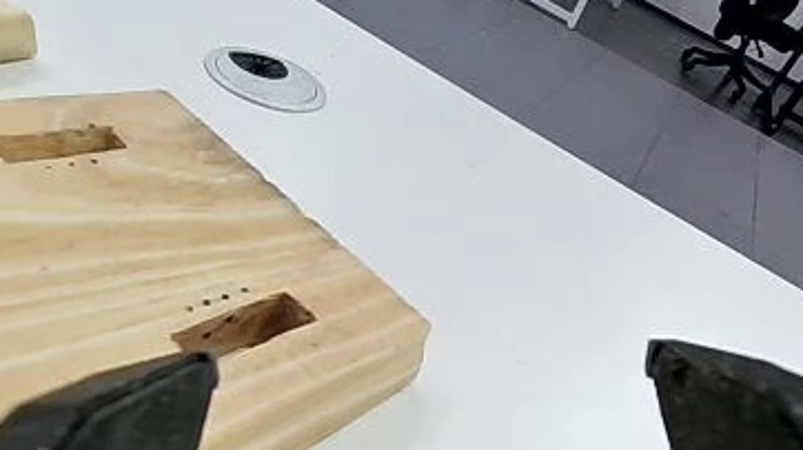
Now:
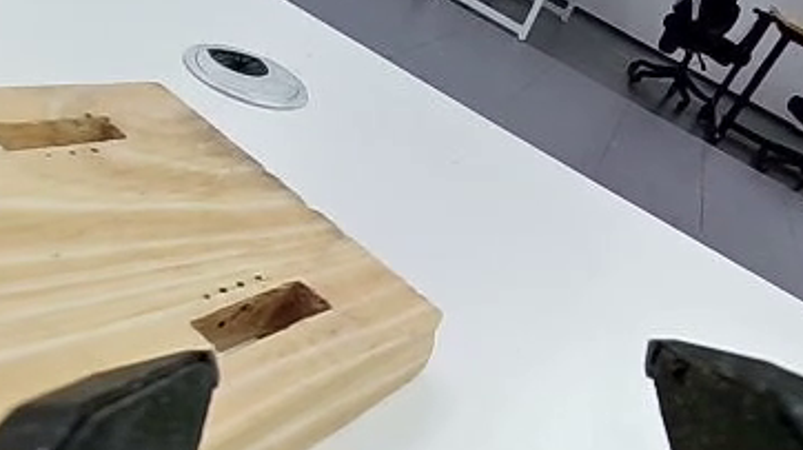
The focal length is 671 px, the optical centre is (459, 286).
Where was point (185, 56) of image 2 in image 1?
[205, 60]
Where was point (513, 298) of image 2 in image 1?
[519, 305]
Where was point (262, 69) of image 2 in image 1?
[282, 71]
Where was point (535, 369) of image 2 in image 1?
[535, 380]
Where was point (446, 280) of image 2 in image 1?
[451, 287]
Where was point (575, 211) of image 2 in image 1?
[595, 214]
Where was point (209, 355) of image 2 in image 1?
on the gripper
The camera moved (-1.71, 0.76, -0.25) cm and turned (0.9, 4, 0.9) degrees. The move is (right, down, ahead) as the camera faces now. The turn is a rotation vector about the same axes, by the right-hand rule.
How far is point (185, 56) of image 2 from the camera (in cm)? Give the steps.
In image 1: (205, 60)
Lens distortion: small
Without the rotation = (205, 60) rotated by (-0.9, -4, -0.9) degrees = (148, 70)
Parallax in x = 148 - 185 = -37 px
Pixels from centre = 148 - 459 = -311 px
Depth = (focal length · move right - pixels from centre · move ahead) / parallax = (671 · (-1.71) - (-311) · (-0.25)) / (-37) = (-1147.41 - 77.75) / (-37) = -1225.16 / (-37) = 33.1 cm
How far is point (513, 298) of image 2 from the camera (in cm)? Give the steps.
In image 1: (519, 305)
Lens distortion: small
Without the rotation = (519, 305) rotated by (-0.9, -4, -0.9) degrees = (472, 315)
Parallax in x = 472 - 513 = -41 px
Pixels from centre = 472 - 459 = 13 px
Depth = (focal length · move right - pixels from centre · move ahead) / parallax = (671 · (-1.71) - 13 · (-0.25)) / (-41) = (-1147.41 - (-3.25)) / (-41) = -1144.16 / (-41) = 27.9 cm
